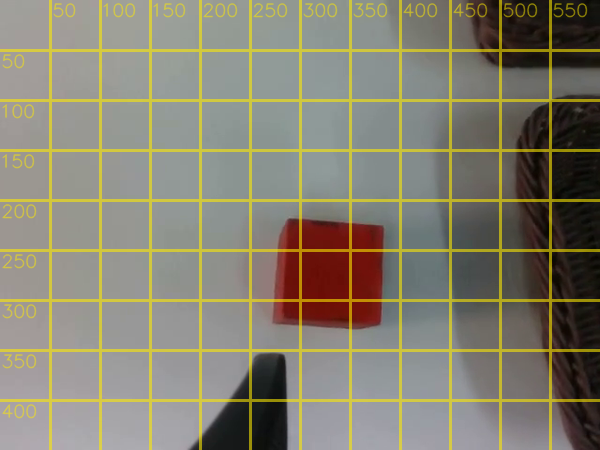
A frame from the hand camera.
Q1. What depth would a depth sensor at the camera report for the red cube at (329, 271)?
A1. 27.6 cm

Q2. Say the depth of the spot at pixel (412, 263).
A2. 33.4 cm

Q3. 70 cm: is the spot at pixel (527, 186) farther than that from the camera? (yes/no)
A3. No

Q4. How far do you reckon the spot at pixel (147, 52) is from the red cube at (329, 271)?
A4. 17.6 cm

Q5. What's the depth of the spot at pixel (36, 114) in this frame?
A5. 32.4 cm

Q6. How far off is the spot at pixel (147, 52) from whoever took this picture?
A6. 34.2 cm

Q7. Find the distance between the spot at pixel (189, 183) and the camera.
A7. 32.8 cm

